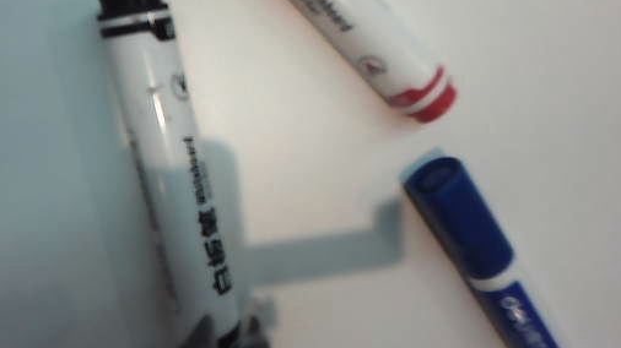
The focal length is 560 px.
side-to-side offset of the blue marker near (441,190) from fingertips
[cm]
right 4.8 cm
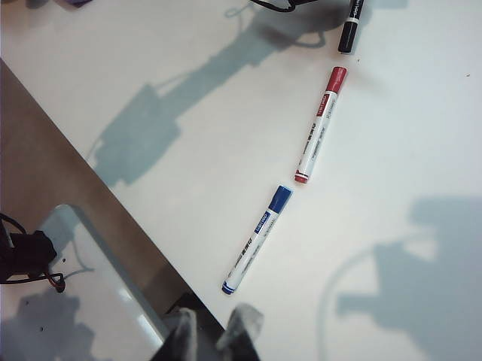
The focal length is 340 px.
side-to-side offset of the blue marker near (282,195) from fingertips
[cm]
right 4.7 cm
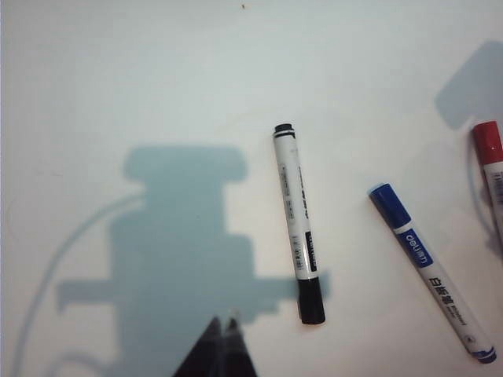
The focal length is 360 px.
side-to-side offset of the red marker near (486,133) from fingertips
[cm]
right 17.7 cm
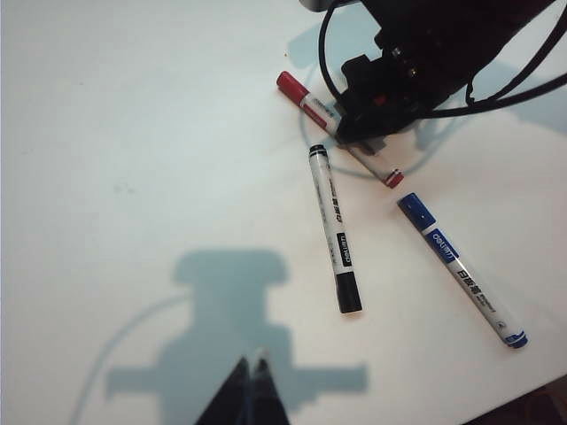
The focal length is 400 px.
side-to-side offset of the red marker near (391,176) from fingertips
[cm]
right 9.3 cm
